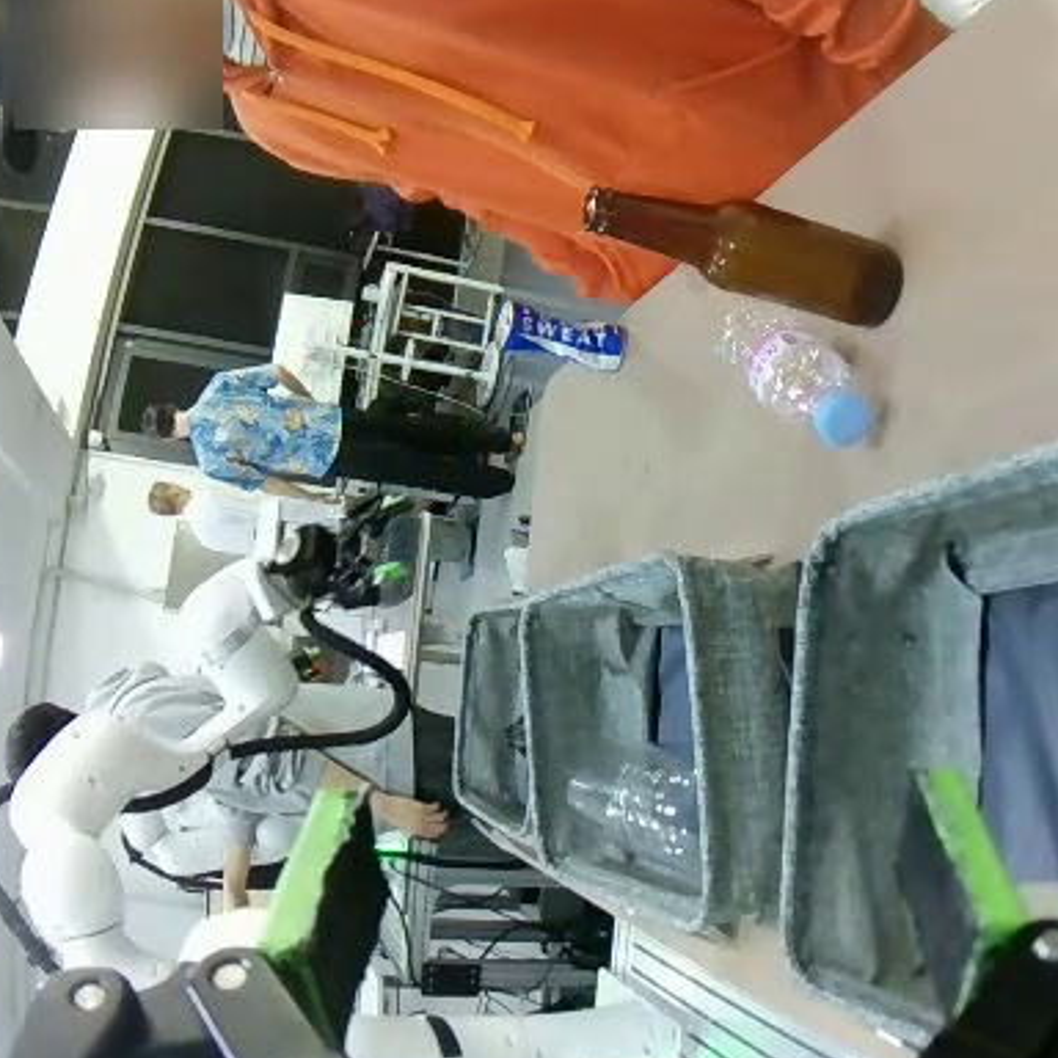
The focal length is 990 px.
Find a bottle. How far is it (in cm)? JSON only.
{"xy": [770, 254], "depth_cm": 54.1}
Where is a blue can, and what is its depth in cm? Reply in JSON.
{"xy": [604, 343], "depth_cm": 103.0}
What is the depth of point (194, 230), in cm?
569.9
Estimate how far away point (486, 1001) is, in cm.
234.3
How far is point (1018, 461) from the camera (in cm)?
34.1
